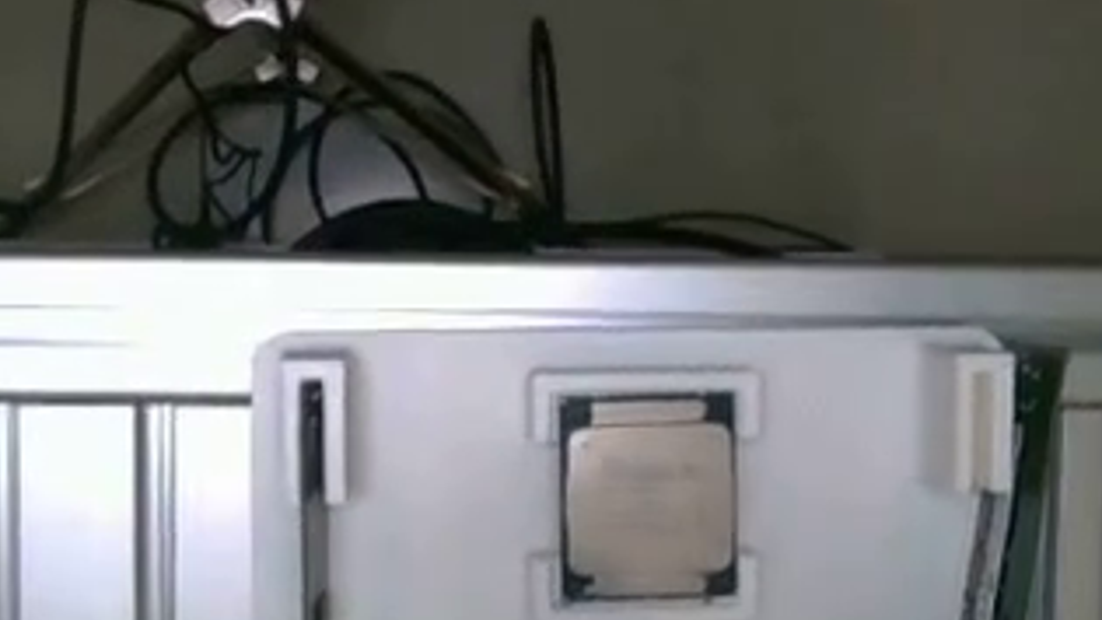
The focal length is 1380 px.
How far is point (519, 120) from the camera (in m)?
1.22
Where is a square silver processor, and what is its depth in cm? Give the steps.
Location: (648, 464)
Edges: (644, 395), (649, 598)
Size in pixels = sqrt((649 - 644)^2 + (598 - 395)^2) = 203 px
Physical size ≈ 5.2 cm
Depth = focal length * physical size / size in pixels = 1380 * 5.2 / 203 = 35.3 cm
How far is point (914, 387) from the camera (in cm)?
36.3
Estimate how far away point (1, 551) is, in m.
0.35
